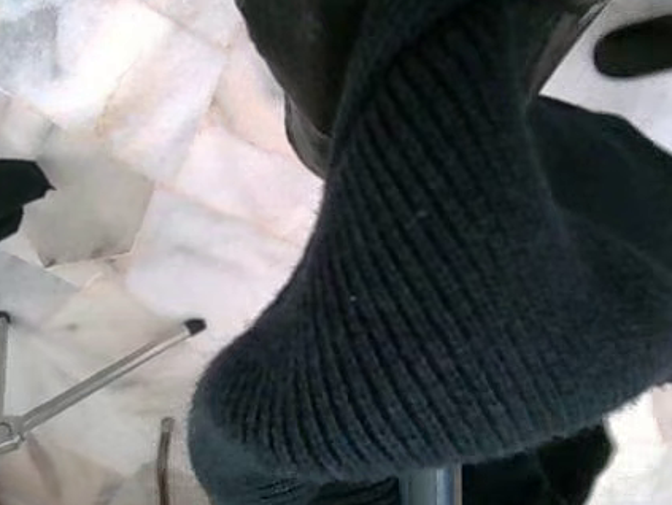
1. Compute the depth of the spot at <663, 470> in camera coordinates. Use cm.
roughly 108.0 cm
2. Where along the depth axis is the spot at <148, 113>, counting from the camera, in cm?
roughly 91.9 cm
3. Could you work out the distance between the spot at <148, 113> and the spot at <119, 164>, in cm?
roughly 10.9 cm
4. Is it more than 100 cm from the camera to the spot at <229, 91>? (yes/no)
no
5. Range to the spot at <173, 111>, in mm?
roughly 908 mm
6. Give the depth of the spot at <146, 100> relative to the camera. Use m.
roughly 0.909 m
